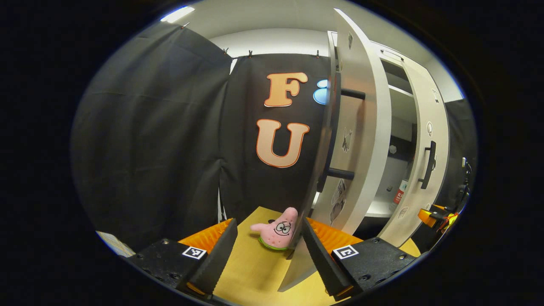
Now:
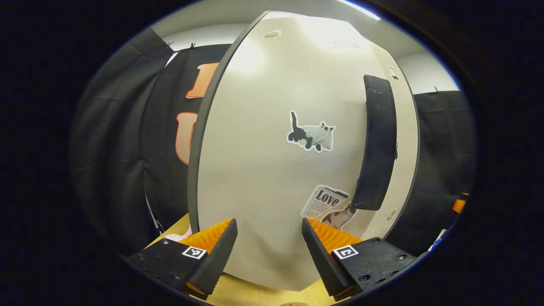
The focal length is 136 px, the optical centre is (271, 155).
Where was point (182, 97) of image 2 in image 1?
[259, 105]
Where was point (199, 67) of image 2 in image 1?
[268, 76]
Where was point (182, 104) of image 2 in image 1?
[260, 112]
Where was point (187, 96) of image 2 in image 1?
[265, 104]
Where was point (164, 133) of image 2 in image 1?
[243, 136]
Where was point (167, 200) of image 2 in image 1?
[239, 194]
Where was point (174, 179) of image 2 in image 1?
[252, 177]
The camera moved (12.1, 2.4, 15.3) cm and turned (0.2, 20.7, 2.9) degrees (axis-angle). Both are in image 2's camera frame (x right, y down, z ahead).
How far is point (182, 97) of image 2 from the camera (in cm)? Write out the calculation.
In image 1: (259, 105)
Lens distortion: too large to triangulate
Depth ≈ 58.4 cm
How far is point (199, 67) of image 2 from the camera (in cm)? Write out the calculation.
In image 1: (268, 76)
Lens distortion: too large to triangulate
Depth ≈ 60.1 cm
